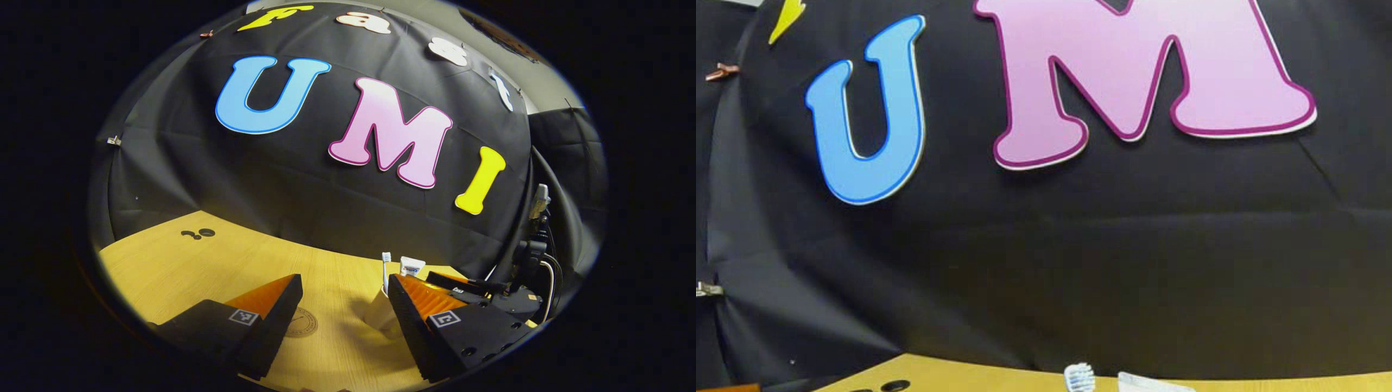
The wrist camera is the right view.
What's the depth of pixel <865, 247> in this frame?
Close to 63.5 centimetres.

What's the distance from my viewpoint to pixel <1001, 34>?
Looks like 44.6 centimetres.

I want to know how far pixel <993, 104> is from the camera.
Depth: 46.3 centimetres.

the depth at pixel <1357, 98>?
Roughly 28.9 centimetres from the viewpoint.

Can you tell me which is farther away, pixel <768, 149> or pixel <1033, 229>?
Pixel <768, 149> lies farther out.

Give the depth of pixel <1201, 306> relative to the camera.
Close to 38.9 centimetres.

